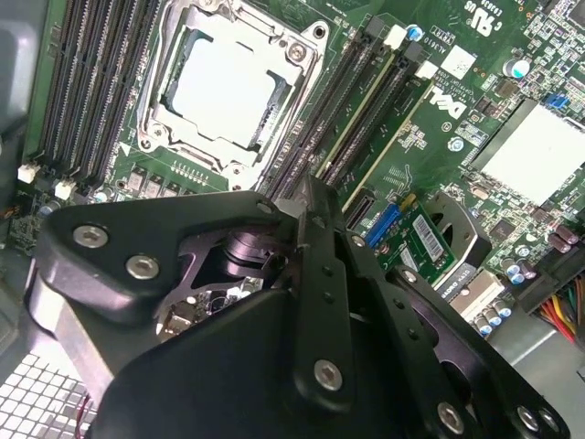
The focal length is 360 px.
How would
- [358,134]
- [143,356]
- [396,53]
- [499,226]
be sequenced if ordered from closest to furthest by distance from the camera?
[143,356], [396,53], [358,134], [499,226]

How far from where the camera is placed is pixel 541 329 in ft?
0.752

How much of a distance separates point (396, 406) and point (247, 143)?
0.496 feet

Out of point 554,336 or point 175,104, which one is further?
point 554,336

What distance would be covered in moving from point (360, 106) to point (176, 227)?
12.7cm

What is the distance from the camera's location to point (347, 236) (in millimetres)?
133

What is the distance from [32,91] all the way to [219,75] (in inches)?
4.07

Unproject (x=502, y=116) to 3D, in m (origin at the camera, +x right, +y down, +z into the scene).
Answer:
(0.111, -0.052, 0.188)

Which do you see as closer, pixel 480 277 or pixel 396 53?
pixel 396 53

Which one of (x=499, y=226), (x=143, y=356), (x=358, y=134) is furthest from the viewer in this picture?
(x=499, y=226)

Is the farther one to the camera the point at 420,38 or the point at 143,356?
the point at 420,38

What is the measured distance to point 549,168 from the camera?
7.51 inches

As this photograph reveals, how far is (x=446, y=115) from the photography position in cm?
18.9

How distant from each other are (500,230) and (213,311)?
0.193 metres

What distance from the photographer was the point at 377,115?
186 mm

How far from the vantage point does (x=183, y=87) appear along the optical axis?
17.9cm

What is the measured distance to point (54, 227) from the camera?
0.231 ft

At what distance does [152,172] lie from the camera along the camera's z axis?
21.0cm

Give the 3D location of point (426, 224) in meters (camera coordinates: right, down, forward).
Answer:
(0.066, 0.004, 0.177)

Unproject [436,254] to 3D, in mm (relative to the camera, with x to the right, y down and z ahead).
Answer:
(64, 17, 160)

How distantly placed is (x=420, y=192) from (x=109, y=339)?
0.185 meters

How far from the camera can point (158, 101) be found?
185mm

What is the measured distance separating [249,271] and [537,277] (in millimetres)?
203
